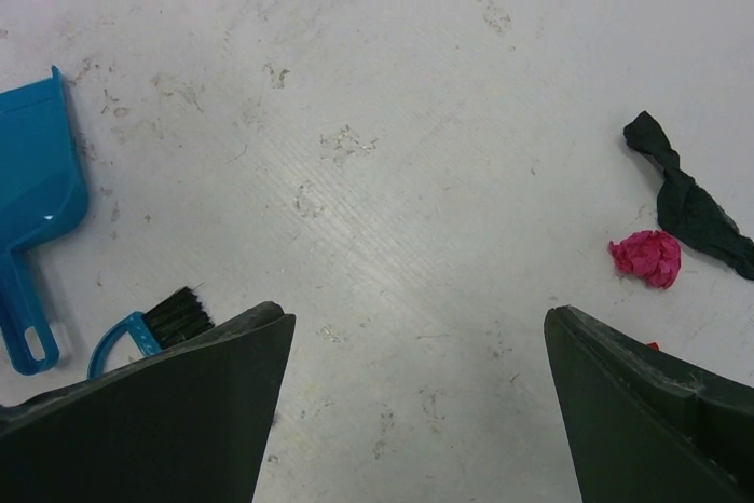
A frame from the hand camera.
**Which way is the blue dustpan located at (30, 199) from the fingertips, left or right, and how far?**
Left 24.8cm

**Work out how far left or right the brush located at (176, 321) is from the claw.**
Left 15.2cm

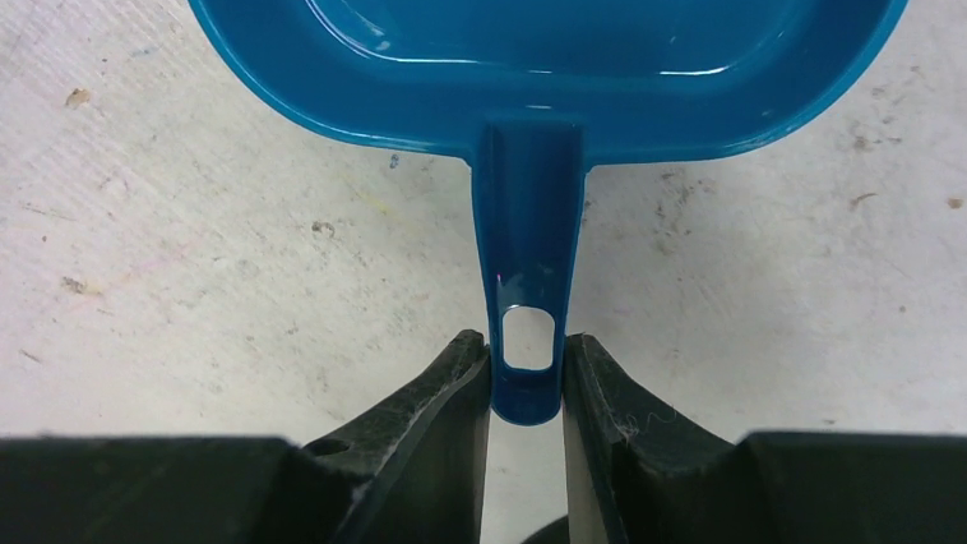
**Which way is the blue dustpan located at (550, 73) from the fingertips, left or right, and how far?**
Right 0.6cm

